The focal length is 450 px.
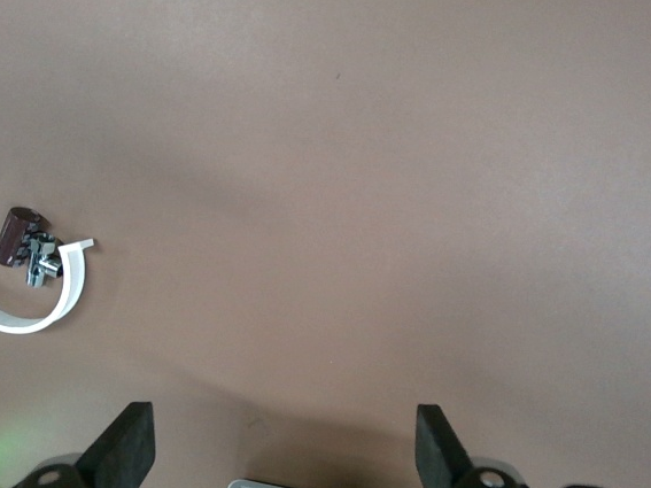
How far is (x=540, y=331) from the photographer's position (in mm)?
445

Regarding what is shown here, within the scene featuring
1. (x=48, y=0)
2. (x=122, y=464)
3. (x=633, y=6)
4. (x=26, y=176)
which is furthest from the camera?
(x=26, y=176)

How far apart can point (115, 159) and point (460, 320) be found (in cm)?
38.6

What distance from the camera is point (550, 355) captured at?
450 mm

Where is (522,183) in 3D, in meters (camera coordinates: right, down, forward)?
(0.181, -0.056, 0.415)

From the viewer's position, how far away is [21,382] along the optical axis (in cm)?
52.1

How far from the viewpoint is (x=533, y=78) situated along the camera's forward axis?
394 millimetres

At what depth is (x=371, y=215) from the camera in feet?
1.426

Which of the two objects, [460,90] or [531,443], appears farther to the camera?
[531,443]

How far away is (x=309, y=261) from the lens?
451 mm

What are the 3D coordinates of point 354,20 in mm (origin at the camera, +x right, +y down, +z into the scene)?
(25, -196, 397)

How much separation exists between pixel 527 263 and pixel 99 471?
41.0 centimetres

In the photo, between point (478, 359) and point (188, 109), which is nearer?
point (188, 109)

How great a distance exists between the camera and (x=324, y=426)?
0.495 meters

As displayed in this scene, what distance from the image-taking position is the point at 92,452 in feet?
0.370

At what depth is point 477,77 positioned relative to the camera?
398 mm

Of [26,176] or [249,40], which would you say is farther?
[26,176]

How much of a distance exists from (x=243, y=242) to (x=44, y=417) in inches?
13.79

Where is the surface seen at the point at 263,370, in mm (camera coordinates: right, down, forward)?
(-69, 140, 485)

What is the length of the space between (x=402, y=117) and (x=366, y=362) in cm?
24.9

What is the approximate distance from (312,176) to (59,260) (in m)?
0.288

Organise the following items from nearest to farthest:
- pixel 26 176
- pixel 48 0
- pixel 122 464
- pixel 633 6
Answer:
pixel 122 464, pixel 633 6, pixel 48 0, pixel 26 176

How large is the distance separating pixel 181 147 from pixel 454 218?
0.273 m
